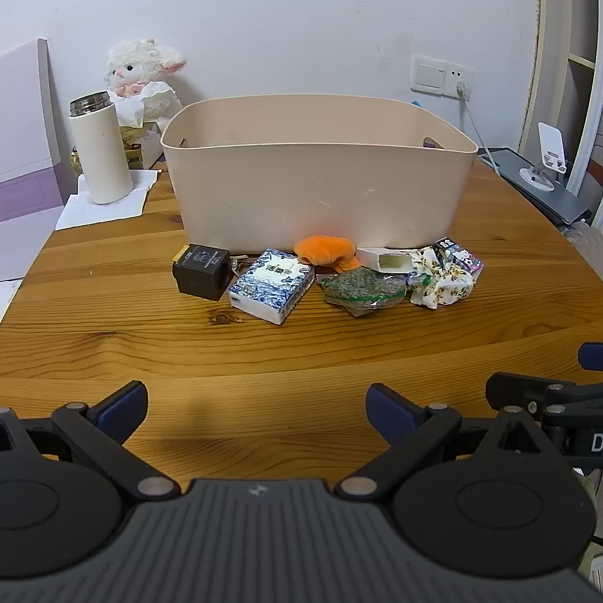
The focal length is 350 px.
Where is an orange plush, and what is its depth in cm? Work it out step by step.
Position in the image: (324, 250)
Opposite edges: (324, 267), (333, 237)
Size in pixels = √((333 − 324)² + (267 − 237)²) = 31 px
Physical size ≈ 2.6 cm
Distance from the camera = focal length × physical size / size in pixels = 350 × 2.6 / 31 = 29.4 cm
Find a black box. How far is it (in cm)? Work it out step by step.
Position in the image: (202, 271)
Opposite edges: (196, 296), (209, 246)
Size in pixels = √((209 − 196)² + (296 − 246)²) = 52 px
Physical size ≈ 4.4 cm
Distance from the camera = focal length × physical size / size in pixels = 350 × 4.4 / 52 = 29.6 cm
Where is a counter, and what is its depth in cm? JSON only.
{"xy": [118, 352], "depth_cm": 26.0}
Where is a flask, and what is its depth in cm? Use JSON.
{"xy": [99, 148], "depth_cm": 38.3}
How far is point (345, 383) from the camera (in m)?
0.232
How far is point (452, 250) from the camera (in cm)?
29.5
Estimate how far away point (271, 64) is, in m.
0.589
